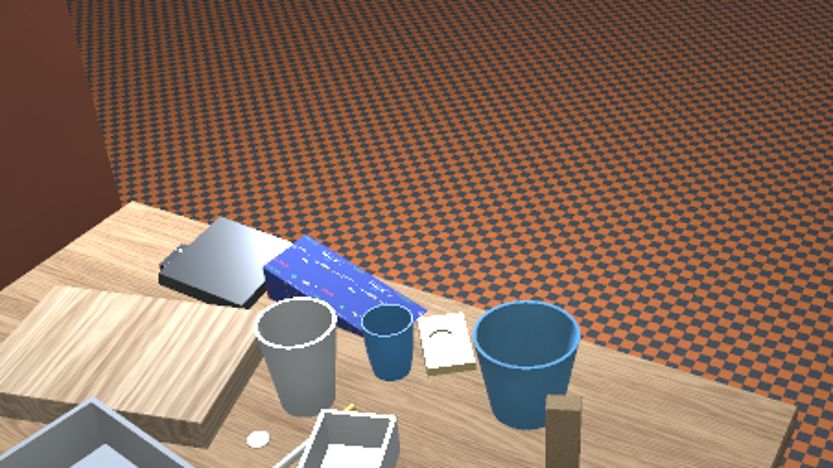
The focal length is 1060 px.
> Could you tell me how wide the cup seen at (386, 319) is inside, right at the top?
4.3 cm
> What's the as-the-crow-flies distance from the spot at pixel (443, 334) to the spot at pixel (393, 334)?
8.9 cm
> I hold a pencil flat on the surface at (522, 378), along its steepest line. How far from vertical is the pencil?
9 degrees
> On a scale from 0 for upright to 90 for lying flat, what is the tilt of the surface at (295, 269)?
75 degrees
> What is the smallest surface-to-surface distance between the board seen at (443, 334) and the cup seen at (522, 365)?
3.2 cm
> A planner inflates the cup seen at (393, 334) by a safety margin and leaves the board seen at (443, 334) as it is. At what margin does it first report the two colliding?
1.1 cm
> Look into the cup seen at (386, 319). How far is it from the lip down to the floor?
5.2 cm
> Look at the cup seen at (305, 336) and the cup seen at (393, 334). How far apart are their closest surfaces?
2.8 cm
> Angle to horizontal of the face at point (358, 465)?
0 degrees
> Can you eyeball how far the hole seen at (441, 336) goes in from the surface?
0.4 cm
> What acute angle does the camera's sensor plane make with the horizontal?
56 degrees
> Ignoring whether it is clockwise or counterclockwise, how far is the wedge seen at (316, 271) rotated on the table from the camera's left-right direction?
36 degrees
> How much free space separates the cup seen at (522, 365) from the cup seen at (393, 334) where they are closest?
6.8 cm
